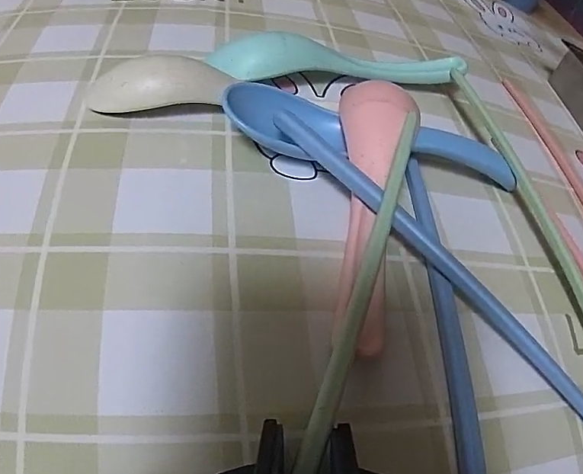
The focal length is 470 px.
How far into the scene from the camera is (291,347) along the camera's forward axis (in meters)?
0.144

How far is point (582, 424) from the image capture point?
151 millimetres

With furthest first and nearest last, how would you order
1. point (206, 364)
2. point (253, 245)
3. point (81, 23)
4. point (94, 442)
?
point (81, 23)
point (253, 245)
point (206, 364)
point (94, 442)

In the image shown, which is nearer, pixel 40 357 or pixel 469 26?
pixel 40 357

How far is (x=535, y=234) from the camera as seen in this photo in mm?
210

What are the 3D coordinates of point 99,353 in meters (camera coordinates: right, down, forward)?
(-0.057, 0.033, 0.128)

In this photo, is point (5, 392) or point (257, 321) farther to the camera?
point (257, 321)

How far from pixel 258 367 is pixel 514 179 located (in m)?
0.160

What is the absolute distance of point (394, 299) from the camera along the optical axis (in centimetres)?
16.5

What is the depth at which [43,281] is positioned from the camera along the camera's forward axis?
0.453ft

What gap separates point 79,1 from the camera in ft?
0.840

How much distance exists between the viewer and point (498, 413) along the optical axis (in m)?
0.146

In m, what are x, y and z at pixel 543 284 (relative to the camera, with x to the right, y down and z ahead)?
(0.114, 0.018, 0.191)

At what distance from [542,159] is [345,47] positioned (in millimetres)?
138

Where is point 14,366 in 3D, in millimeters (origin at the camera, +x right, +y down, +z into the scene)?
(-83, 35, 119)

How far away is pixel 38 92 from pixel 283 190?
128 millimetres

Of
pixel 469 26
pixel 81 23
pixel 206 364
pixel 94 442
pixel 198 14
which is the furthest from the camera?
pixel 469 26

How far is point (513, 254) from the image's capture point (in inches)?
7.73

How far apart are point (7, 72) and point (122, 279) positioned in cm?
14.7

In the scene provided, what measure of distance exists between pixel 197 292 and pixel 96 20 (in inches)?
7.68

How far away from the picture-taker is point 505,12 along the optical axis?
435mm

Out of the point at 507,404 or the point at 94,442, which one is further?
the point at 507,404

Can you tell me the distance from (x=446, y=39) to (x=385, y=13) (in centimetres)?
5.0
